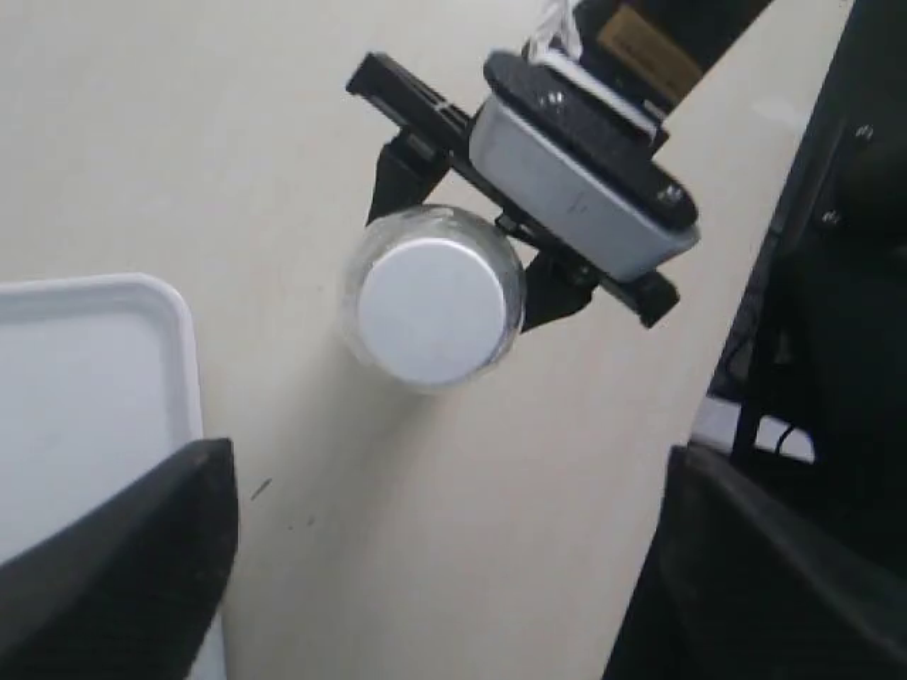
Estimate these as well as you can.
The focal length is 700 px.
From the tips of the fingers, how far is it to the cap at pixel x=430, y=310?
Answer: 0.076 metres.
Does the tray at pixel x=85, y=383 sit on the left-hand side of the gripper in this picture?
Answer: Yes.
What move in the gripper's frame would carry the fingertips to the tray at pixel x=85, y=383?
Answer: 0.194 metres to the left, 0.095 metres down, 0.233 metres forward.
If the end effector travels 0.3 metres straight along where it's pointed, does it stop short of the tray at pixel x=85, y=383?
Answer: No.
